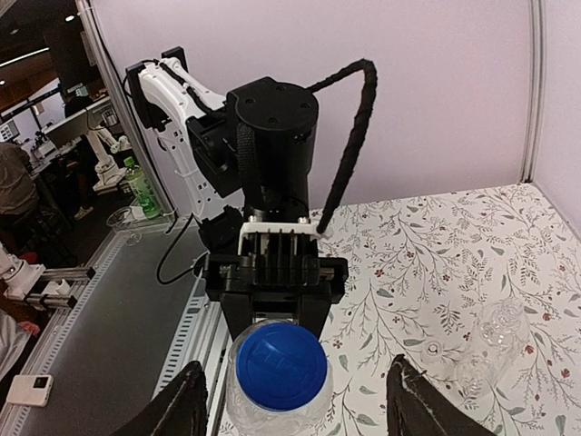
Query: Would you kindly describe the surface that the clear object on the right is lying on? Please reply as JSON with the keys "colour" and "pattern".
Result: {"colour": "white", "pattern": "leafy branches"}
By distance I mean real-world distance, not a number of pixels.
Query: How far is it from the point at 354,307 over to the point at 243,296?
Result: Roughly 14.4 inches.
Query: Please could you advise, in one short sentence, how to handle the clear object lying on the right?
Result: Grip it gently around its middle so that it isn't crushed.
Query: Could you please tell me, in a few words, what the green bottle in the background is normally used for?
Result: Holding a drink
